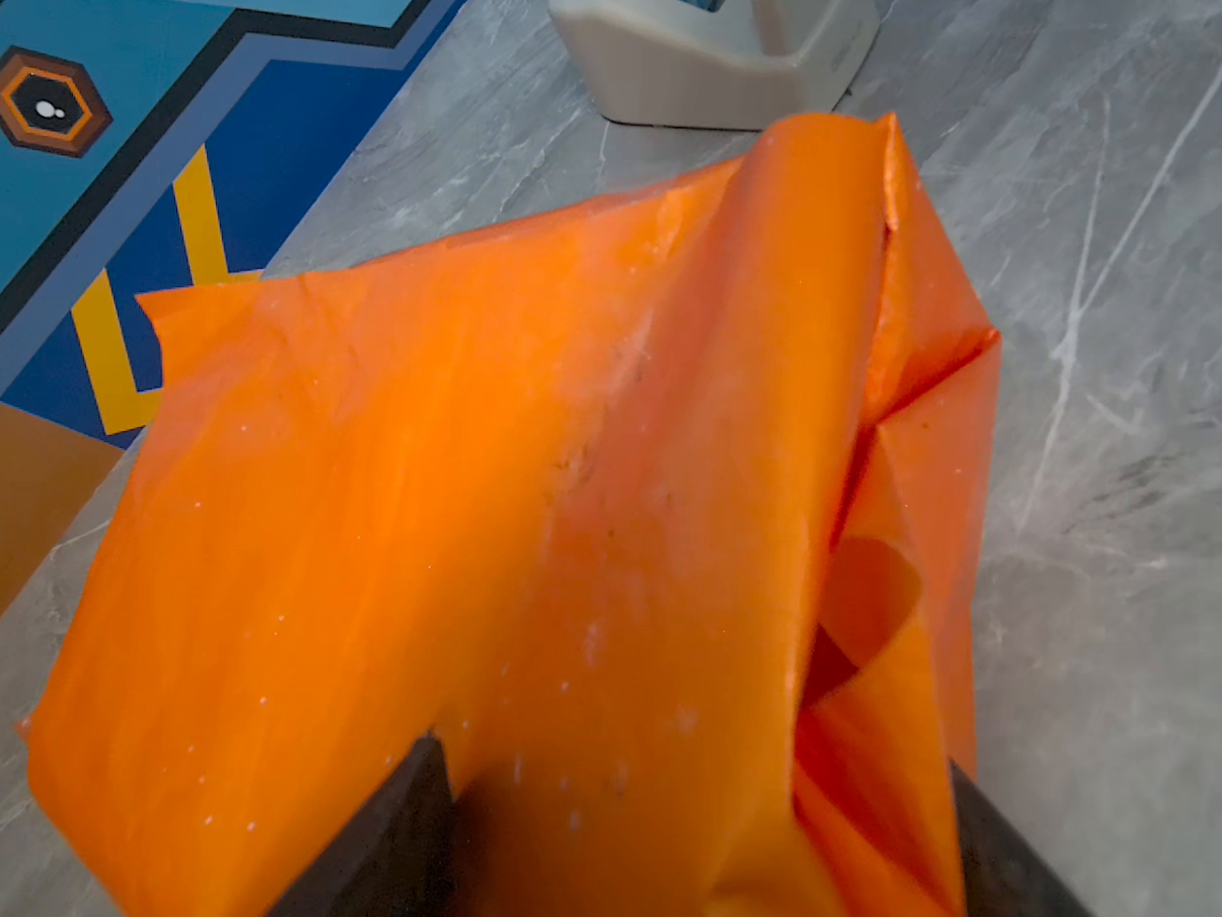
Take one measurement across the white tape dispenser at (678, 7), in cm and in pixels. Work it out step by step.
True size ≈ 12.3 cm
Opposite edges: (548, 0), (878, 19)
Size in pixels = √((878 − 548)² + (19 − 0)²) = 331 px
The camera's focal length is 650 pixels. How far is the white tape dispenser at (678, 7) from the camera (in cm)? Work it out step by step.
Depth = focal length × true size / size in pixels = 650 × 12.3 / 331 = 24.2 cm
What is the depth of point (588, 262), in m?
0.13
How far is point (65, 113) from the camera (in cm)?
32.8
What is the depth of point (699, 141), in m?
0.25
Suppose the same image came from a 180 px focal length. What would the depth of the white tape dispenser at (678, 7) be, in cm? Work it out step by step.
Depth = focal length × true size / size in pixels = 180 × 12.3 / 331 = 6.7 cm
